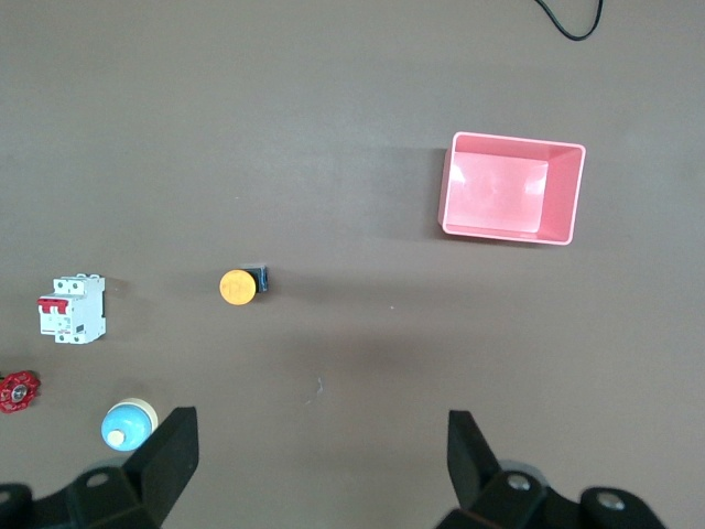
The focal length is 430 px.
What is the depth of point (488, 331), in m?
0.550
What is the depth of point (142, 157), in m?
0.519
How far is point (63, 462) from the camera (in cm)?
57.0
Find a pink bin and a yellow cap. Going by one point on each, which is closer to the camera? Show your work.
Pink bin: pixel (510, 187), depth ≈ 52.6 cm
Yellow cap: pixel (238, 287), depth ≈ 46.2 cm
Compare the depths: 46.2 < 52.6
Closer: yellow cap
